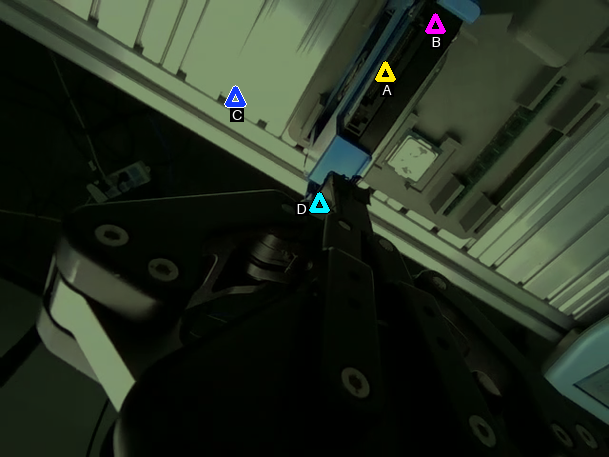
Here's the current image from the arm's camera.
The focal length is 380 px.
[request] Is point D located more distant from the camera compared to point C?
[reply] No
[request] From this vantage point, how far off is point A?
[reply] Around 17 centimetres
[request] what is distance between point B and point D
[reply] Around 9 centimetres
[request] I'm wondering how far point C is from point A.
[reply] Around 19 centimetres
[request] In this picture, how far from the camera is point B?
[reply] Around 15 centimetres
